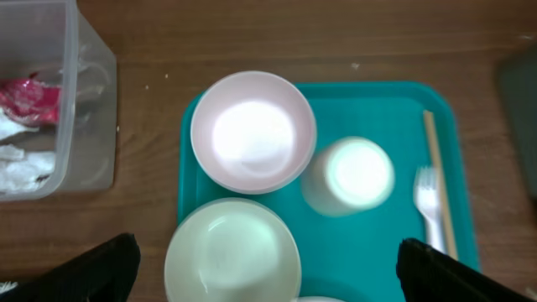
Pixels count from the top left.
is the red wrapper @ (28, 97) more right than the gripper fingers no
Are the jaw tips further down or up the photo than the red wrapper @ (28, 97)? down
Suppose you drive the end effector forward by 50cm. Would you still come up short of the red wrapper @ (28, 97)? no
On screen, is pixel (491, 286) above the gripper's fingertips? no
